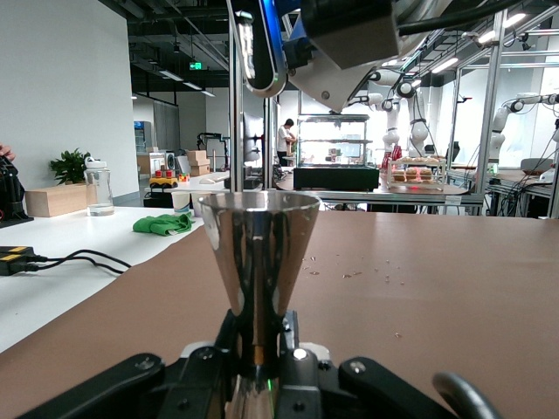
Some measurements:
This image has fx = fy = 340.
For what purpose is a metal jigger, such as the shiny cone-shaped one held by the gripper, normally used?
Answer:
A jigger is normally used to measure liquids when preparing drinks.
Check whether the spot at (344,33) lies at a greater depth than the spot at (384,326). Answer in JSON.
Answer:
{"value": false}
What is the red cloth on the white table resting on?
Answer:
The cloth resting on the white table is green, not red.
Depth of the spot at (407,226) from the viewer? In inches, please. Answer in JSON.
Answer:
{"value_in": 41.6}
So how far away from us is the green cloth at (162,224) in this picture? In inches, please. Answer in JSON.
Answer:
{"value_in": 38.9}
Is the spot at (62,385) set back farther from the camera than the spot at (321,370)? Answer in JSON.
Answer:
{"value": true}
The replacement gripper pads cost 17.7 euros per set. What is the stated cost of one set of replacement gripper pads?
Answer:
One set of replacement gripper pads costs 17.7 euros.
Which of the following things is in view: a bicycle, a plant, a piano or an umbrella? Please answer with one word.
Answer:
Plant
